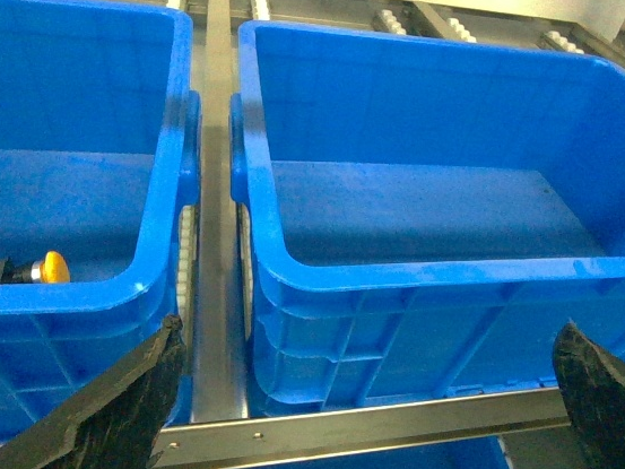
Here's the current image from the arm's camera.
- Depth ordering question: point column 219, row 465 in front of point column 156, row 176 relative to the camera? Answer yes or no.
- No
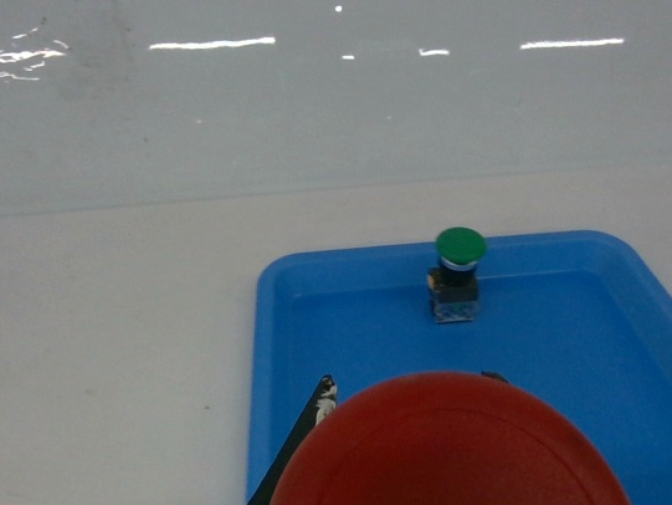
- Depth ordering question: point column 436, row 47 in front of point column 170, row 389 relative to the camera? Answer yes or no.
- No
